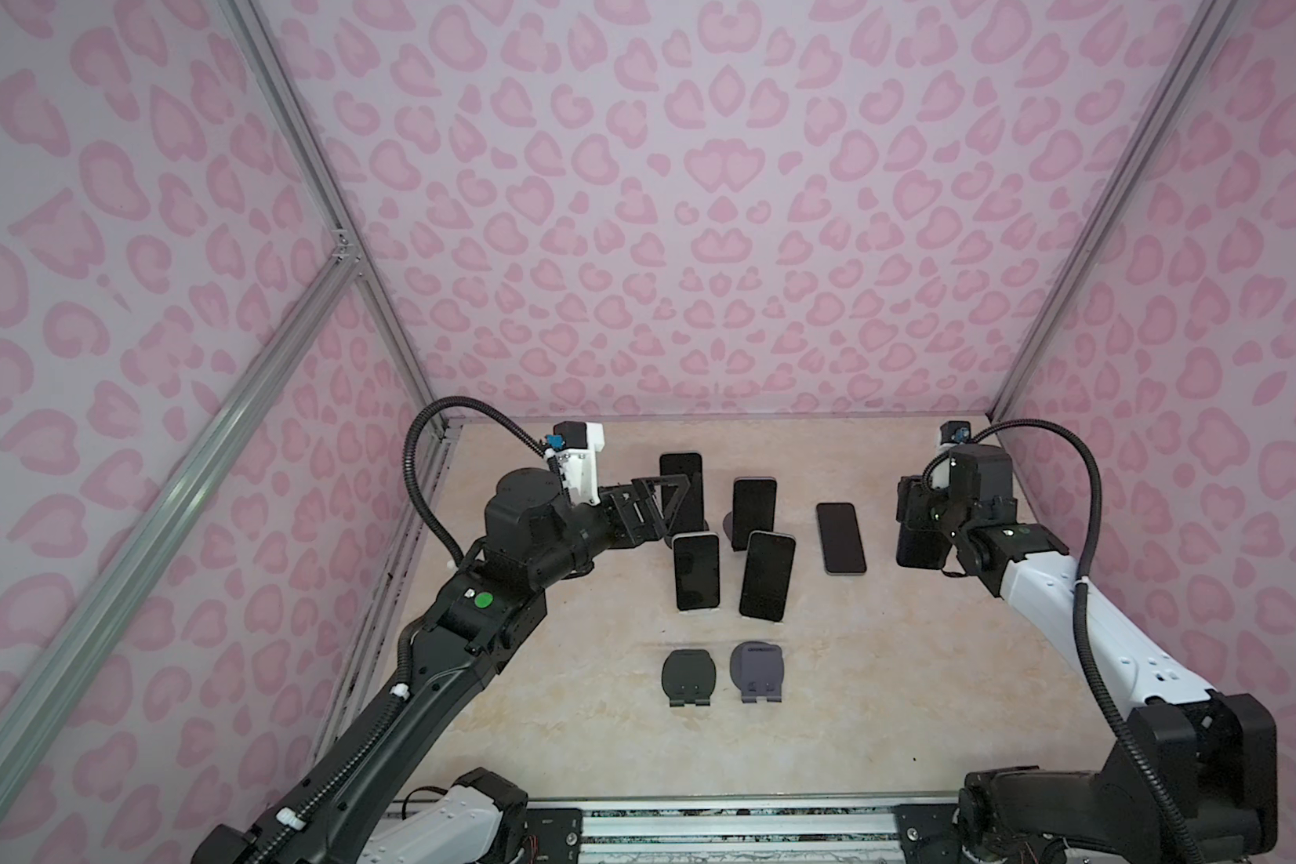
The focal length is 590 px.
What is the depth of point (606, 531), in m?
0.61
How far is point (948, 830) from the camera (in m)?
0.75
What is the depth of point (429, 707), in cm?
45.5
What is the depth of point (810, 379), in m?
1.20
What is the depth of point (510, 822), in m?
0.65
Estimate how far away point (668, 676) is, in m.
0.89
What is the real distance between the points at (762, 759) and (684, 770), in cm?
11.0
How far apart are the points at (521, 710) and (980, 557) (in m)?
0.66
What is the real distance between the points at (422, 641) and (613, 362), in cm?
75.9
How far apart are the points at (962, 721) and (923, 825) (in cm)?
16.1
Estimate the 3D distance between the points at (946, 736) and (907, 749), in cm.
6.0
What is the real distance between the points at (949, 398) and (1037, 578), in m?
0.76
